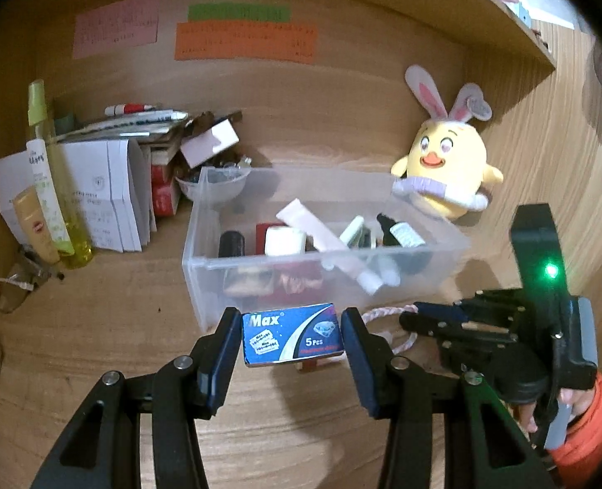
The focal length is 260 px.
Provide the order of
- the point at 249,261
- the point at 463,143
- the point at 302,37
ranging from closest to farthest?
the point at 249,261
the point at 302,37
the point at 463,143

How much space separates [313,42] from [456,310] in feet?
1.302

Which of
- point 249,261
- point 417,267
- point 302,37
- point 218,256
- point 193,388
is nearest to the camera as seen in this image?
point 193,388

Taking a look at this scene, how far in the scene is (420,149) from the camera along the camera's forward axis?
38.3cm

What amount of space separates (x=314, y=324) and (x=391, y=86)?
17.03 inches

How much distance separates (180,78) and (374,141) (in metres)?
0.346

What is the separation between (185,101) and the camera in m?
0.305

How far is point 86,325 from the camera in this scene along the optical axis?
0.543 ft

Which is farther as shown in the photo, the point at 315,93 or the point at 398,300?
the point at 315,93

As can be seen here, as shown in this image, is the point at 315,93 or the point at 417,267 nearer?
the point at 417,267

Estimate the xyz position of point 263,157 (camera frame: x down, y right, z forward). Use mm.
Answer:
(-142, -61, 398)

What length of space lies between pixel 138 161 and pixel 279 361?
0.799 ft

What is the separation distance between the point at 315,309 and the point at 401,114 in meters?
0.434

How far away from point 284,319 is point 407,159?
436 millimetres

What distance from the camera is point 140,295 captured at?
20.9 centimetres

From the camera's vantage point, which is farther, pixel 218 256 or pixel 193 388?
pixel 218 256

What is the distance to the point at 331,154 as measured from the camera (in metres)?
0.428

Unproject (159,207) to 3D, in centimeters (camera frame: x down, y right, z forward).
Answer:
(-4.9, -18.0, 28.7)

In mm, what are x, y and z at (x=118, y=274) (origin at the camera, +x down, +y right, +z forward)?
(31, -196, 223)

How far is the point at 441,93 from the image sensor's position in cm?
38.8

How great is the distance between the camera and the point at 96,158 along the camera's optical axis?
0.181 m

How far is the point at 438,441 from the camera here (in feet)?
0.422

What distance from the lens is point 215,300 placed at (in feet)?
0.577
